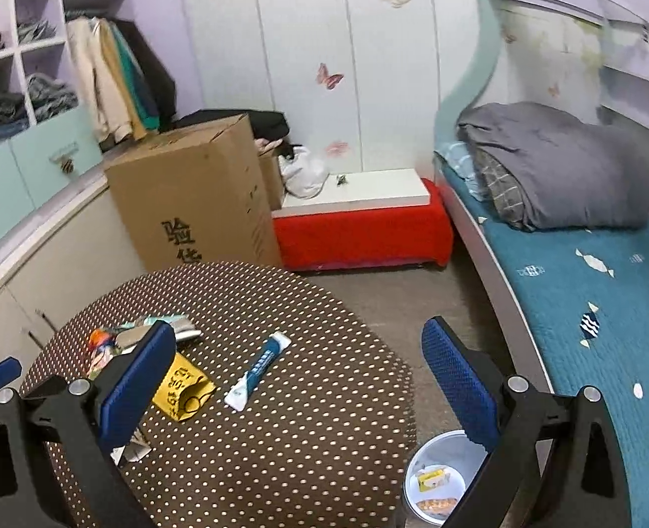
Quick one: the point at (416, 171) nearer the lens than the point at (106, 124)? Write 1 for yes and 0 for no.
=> 0
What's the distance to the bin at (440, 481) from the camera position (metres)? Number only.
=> 0.680
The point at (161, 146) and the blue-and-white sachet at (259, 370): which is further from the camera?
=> point at (161, 146)
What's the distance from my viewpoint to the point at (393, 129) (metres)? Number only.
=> 1.349
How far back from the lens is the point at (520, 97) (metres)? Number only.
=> 1.150
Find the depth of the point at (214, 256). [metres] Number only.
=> 0.971
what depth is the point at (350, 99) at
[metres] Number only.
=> 1.270
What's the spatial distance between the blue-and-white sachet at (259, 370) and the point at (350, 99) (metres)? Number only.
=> 1.303
